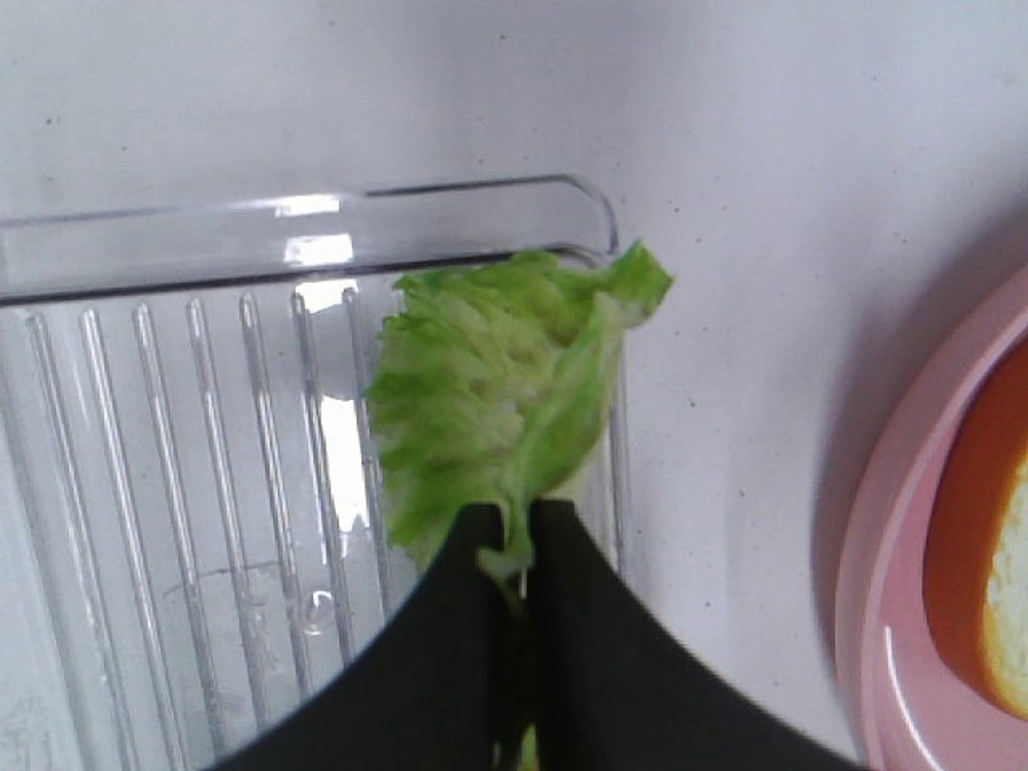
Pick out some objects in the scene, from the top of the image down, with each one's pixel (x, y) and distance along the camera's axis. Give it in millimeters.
- clear plastic tray: [193, 540], 185 mm
- orange bread bun: [975, 559], 186 mm
- pink bowl: [909, 712], 207 mm

